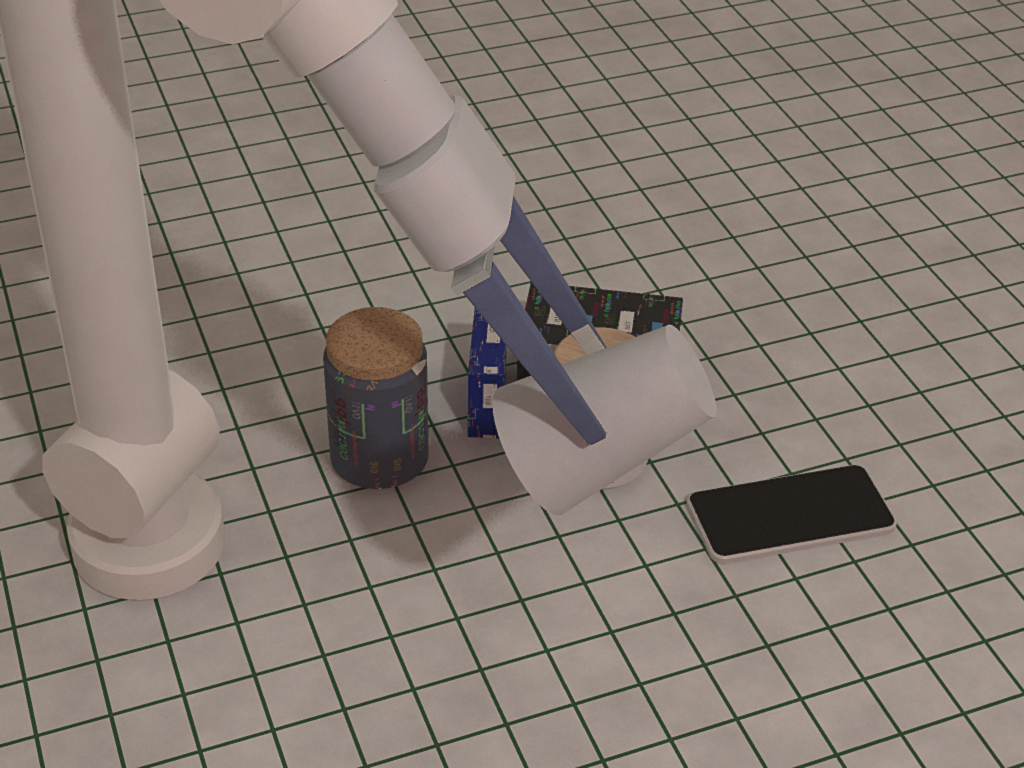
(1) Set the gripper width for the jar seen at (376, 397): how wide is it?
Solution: Around 0.08 m.
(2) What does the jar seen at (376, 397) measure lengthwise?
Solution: Around 0.14 m.
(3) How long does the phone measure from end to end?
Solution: Around 0.15 m.
